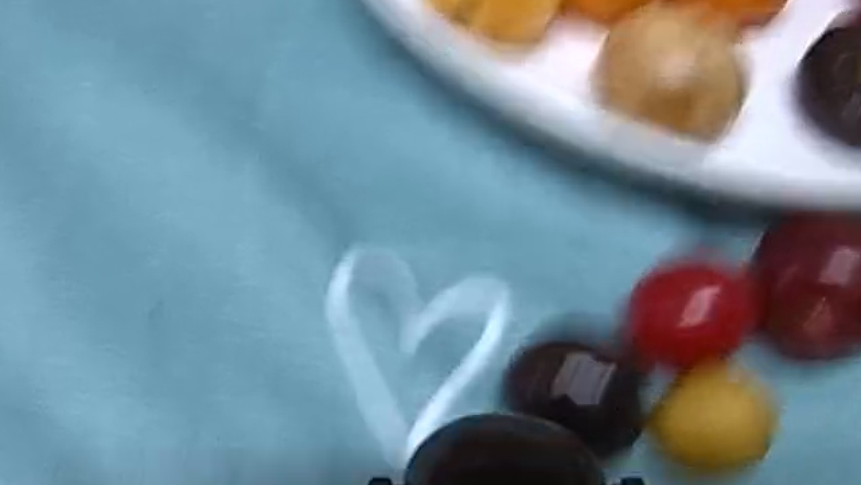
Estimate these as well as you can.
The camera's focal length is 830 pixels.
what's the camera-frame offset from the small red tomato at <692, 313> to the small yellow fruit at <715, 422> (left/right, up/down, forward/back)? Report lengths in cm. Round it. Count left and up and forward as positive.
=> [+0, -2, -1]
Is the small red tomato at <692, 313> too wide to grasp if the fingers open to 1 centimetre?
=> yes
